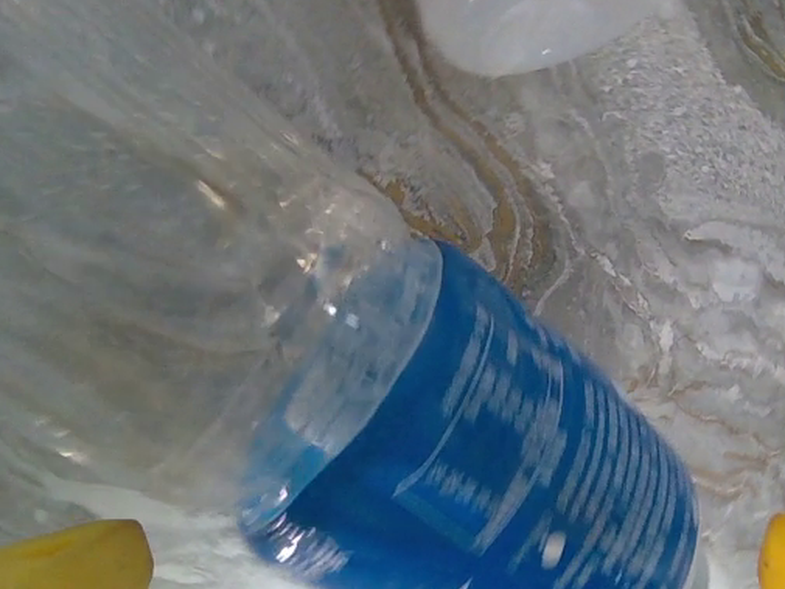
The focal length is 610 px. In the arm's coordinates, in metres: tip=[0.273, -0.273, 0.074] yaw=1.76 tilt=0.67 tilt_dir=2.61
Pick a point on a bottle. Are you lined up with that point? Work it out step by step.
Bottle: at (505, 11)
Going straight down, the gripper lands at: (338, 480)
Error right in the image ≈ 0.045 m
Error up in the image ≈ 0.122 m
Image right, in the arm's axes = (cos(yaw), sin(yaw)) = (cos(1.76), sin(1.76)) = (-0.188, 0.982)
Image up, in the arm's axes = (-sin(yaw), cos(yaw)) = (-0.982, -0.188)
Move = error right × image right + error up × image up = 0.045 × (-0.188, 0.982) + 0.122 × (-0.982, -0.188) = (-0.128, 0.021) m
Target = tip + move = (0.273, -0.273) + (-0.128, 0.021) = (0.145, -0.252) m
Length of the move = √((-0.128)² + 0.021²) = 0.130 m
Lined up (within 0.02 m)? 0.130 ≥ 0.02, so no
